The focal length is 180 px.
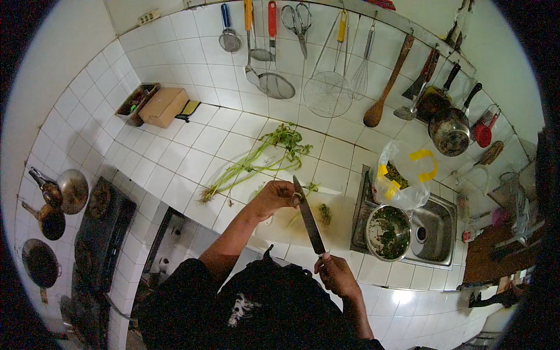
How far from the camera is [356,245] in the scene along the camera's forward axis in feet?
2.06

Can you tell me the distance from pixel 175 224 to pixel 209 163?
891 mm

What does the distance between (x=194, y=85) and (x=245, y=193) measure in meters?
0.70

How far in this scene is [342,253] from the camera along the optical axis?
62.9cm

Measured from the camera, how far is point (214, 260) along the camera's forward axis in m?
0.41

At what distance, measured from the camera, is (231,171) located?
774 mm

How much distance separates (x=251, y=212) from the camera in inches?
16.51

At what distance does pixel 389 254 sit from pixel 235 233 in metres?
0.64

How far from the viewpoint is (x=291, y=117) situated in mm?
866

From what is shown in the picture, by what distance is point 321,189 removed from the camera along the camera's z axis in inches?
28.77

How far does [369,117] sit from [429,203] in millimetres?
710

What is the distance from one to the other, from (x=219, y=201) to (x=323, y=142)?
551 mm

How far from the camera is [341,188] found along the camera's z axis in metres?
0.73

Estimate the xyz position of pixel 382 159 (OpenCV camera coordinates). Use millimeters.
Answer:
(356, -43, 520)

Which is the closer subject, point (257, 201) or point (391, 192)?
point (257, 201)

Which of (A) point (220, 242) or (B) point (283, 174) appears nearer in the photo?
(A) point (220, 242)

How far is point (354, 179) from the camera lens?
75.3 centimetres

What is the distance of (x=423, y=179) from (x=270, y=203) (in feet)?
1.94

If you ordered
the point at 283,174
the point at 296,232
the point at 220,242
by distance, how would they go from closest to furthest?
the point at 220,242, the point at 296,232, the point at 283,174

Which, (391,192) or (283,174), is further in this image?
(283,174)

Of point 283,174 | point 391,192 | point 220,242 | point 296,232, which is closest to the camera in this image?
point 220,242

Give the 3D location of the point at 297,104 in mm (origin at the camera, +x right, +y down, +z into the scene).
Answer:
(99, -305, 760)

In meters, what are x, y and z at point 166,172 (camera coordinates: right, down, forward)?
(-0.546, 0.001, 0.785)
